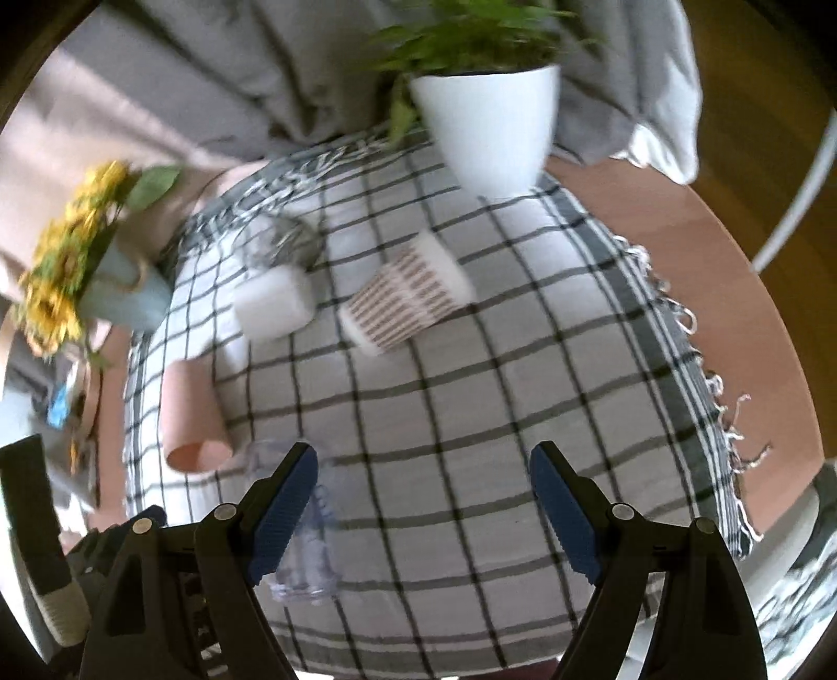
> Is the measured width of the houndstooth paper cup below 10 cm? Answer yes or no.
yes
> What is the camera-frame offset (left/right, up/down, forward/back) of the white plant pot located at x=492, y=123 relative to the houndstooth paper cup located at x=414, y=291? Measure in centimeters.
right 6.8, up 15.9, back 0.8
